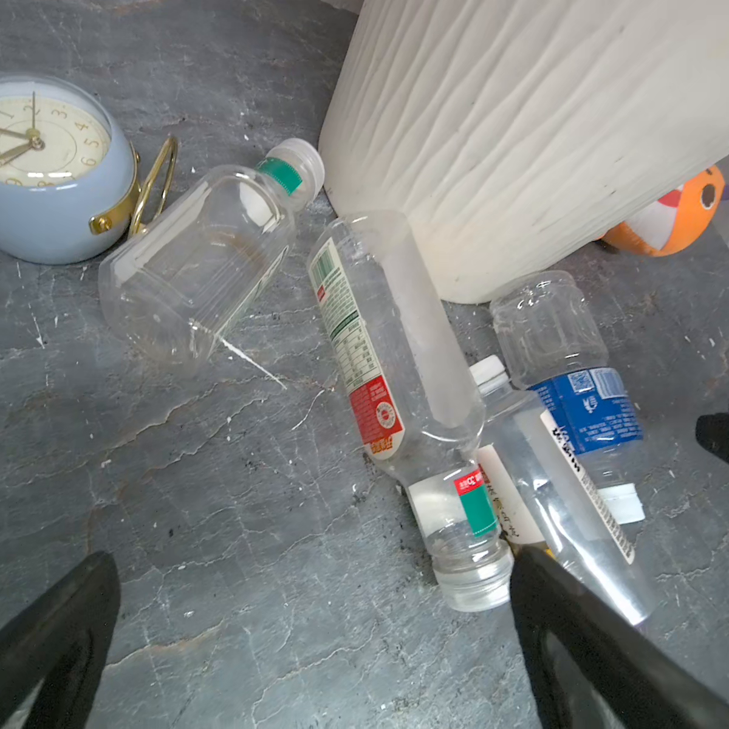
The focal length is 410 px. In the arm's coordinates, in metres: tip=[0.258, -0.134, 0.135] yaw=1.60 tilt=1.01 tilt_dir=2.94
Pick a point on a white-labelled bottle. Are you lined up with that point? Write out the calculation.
White-labelled bottle: at (181, 279)
Where the gripper would land if it went straight down: (225, 586)
Error right in the image ≈ -0.041 m
Error up in the image ≈ 0.116 m
Image right, in the arm's axes = (cos(yaw), sin(yaw)) = (cos(1.60), sin(1.60)) = (-0.029, 1.000)
Image up, in the arm's axes = (-sin(yaw), cos(yaw)) = (-1.000, -0.029)
Move = error right · image right + error up · image up = -0.041 · (-0.029, 1.000) + 0.116 · (-1.000, -0.029) = (-0.115, -0.044) m
Target = tip + move = (0.258, -0.134) + (-0.115, -0.044) = (0.143, -0.178) m
Distance to move = √((-0.115)² + (-0.044)²) = 0.123 m
Lined up (within 0.02 m)? 0.123 ≥ 0.02, so no
